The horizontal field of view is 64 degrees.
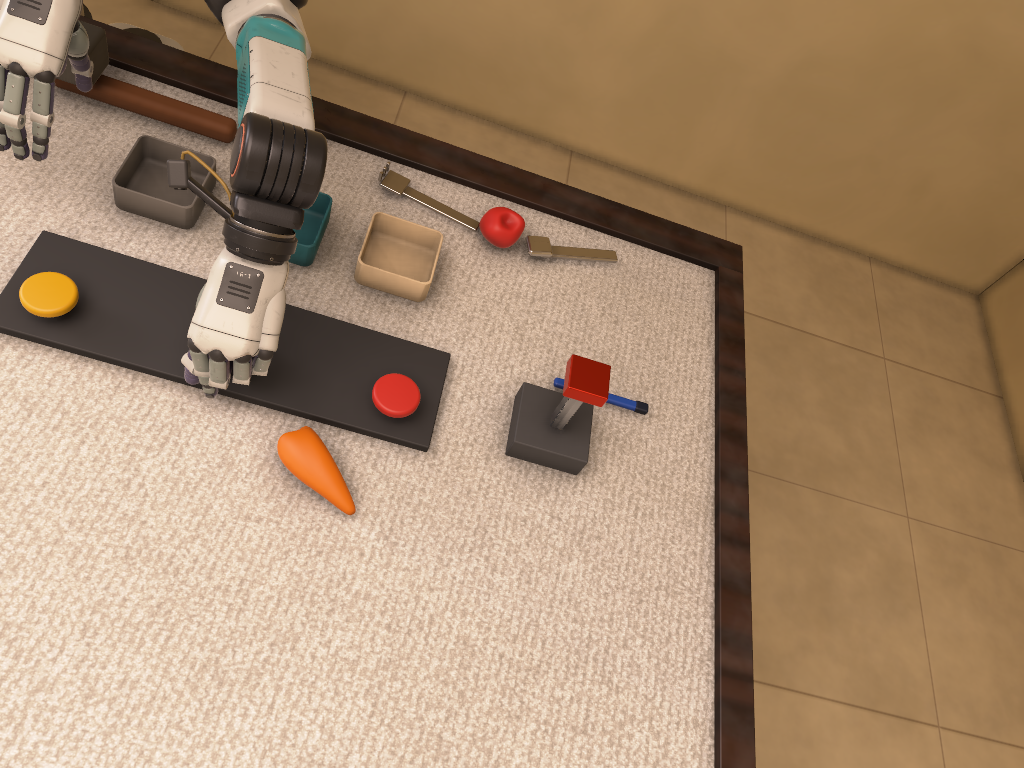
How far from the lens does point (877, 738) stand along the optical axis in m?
1.70

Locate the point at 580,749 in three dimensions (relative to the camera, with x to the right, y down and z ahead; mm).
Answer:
(65, 348, 780)

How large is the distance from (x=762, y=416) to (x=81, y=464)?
1665 millimetres

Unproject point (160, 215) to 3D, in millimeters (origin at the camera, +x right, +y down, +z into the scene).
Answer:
(-401, -192, 933)

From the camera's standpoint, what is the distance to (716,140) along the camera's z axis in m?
2.29

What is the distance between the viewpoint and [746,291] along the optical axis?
230.1 centimetres

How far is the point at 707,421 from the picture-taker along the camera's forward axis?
3.411 ft

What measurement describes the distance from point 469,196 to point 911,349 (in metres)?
1.77

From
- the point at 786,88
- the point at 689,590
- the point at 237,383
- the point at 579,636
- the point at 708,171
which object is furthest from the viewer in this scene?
the point at 708,171

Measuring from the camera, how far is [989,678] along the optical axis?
6.126 ft

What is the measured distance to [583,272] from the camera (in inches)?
43.70

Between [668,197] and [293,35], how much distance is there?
1.72 meters

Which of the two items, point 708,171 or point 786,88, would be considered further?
point 708,171

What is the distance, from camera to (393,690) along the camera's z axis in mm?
757

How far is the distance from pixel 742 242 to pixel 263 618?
198.9cm

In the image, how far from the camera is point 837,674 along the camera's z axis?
175.3 cm

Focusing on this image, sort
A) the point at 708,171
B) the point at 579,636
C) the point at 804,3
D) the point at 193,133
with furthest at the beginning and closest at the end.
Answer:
1. the point at 708,171
2. the point at 804,3
3. the point at 193,133
4. the point at 579,636

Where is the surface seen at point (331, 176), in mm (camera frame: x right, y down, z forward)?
(-234, -269, 1062)

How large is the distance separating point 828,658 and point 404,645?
1307 millimetres

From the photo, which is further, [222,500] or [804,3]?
[804,3]

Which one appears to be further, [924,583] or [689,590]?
[924,583]

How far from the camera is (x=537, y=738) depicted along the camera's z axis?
0.77 m

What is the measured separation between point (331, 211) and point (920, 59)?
167.9cm
